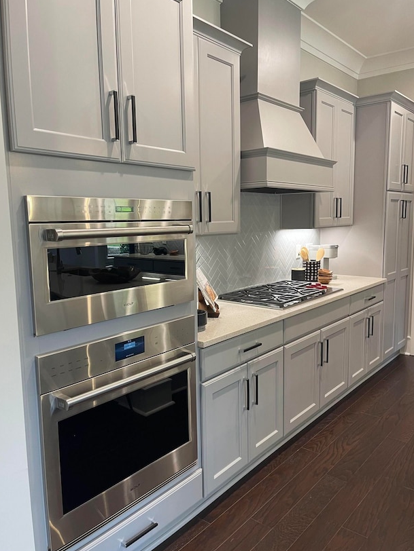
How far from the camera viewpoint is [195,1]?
2.79m

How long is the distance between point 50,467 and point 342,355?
2.45m

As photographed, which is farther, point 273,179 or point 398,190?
point 398,190

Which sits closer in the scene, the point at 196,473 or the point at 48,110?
the point at 48,110

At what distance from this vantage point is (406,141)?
413cm

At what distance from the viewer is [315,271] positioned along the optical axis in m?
3.80

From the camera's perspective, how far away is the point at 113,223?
1633mm

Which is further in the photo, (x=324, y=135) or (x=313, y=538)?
(x=324, y=135)

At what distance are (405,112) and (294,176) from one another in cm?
195

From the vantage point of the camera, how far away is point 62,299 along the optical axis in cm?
149

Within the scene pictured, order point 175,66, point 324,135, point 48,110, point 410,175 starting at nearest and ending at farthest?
point 48,110 < point 175,66 < point 324,135 < point 410,175

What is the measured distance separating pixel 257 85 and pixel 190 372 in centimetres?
192

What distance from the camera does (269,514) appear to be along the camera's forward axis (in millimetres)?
2247

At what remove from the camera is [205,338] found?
7.00ft

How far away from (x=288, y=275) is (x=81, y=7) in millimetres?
2847

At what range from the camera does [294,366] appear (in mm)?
2778

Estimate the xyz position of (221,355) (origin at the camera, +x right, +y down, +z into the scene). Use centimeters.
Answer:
(8, 41, 222)

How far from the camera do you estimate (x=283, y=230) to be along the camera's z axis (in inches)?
150

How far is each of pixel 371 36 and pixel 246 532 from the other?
412 cm

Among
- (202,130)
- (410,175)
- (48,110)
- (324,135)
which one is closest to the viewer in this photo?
(48,110)

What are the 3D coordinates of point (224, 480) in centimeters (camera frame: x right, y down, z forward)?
(9, 108, 230)

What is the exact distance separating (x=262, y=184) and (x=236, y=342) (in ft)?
3.29

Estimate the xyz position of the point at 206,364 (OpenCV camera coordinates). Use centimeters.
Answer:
(0, 43, 213)
